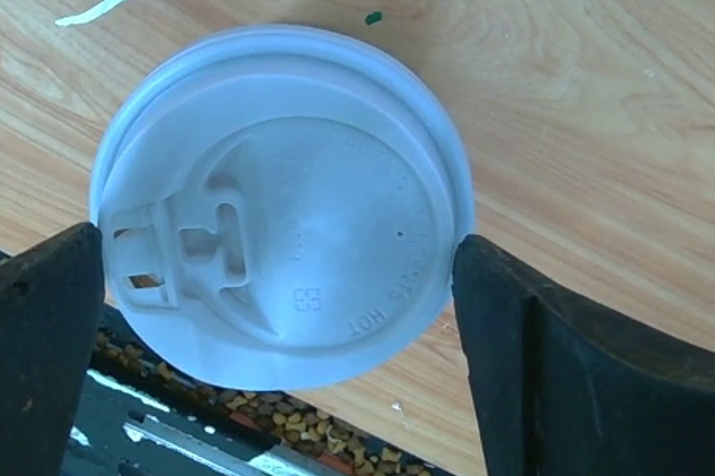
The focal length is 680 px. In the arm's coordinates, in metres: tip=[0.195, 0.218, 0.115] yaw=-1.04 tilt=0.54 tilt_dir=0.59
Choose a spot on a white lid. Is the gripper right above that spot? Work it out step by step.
White lid: at (279, 200)
Where the gripper would land: (276, 240)
Gap right in the image ≈ 0.001 m
Gap up in the image ≈ 0.010 m
Image right, in the arm's axes = (cos(yaw), sin(yaw)) = (cos(-1.04), sin(-1.04)) = (0.506, -0.862)
Image up, in the arm's axes = (-sin(yaw), cos(yaw)) = (0.862, 0.506)
Move = gap right * image right + gap up * image up = 0.001 * (0.506, -0.862) + 0.010 * (0.862, 0.506) = (0.009, 0.004) m
Goal = tip + move = (0.195, 0.218) + (0.009, 0.004) = (0.204, 0.222) m
Length of the move = sqrt(0.009^2 + 0.004^2) = 0.010 m
Lined up (within 0.02 m)? 0.010 < 0.02, so yes
